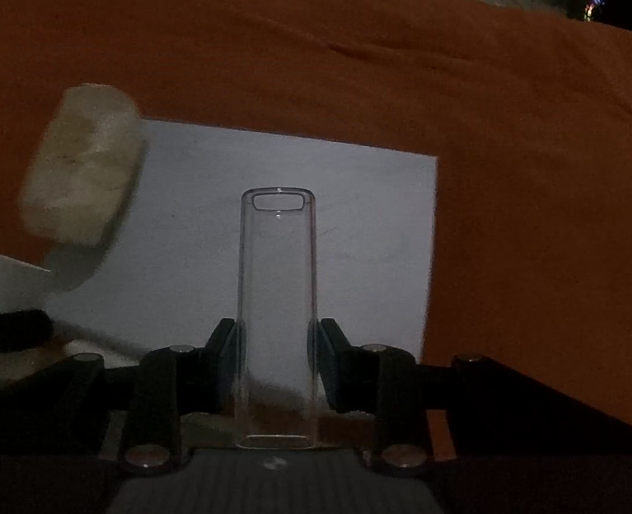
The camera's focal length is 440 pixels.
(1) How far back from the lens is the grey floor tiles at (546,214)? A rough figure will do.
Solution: I can't see the grey floor tiles here.
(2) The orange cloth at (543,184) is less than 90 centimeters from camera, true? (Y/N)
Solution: Y
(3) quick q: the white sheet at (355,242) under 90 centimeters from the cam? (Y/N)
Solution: Y
